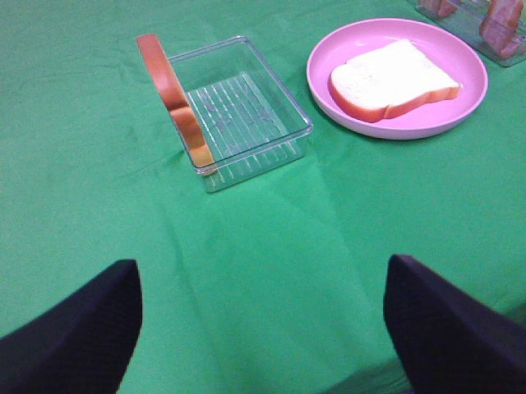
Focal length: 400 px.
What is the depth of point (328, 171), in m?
0.444
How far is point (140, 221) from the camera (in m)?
0.422
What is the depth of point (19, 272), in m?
0.396
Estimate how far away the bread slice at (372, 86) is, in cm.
50.0
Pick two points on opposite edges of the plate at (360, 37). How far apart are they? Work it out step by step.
True size ~ 20.7 cm
Edge pixels: (307, 78), (487, 78)
Size in the image = 487 - 307 = 180 px
